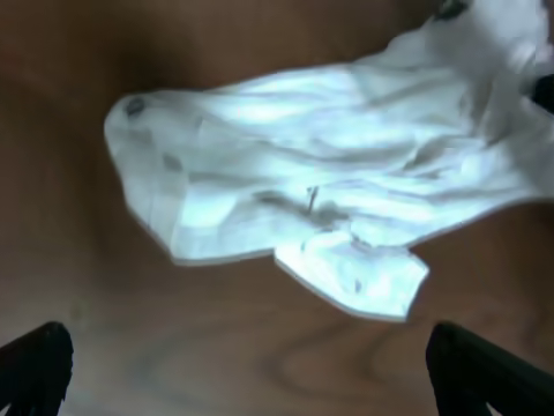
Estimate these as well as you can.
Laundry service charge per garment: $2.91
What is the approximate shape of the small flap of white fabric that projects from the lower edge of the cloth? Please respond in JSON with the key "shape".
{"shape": "four-sided"}
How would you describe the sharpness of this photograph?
Soft and blurry
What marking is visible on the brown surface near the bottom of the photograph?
The brown surface shows faint, curving lines that resemble wood grain.
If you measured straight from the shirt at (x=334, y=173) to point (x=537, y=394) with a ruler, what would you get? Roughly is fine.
12 inches
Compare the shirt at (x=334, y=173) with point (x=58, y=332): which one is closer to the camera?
point (x=58, y=332)
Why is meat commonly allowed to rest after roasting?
Resting allows the meat to retain more of its juices when it is carved.
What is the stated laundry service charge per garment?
$2.91 per garment
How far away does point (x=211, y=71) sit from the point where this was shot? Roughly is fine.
14 inches
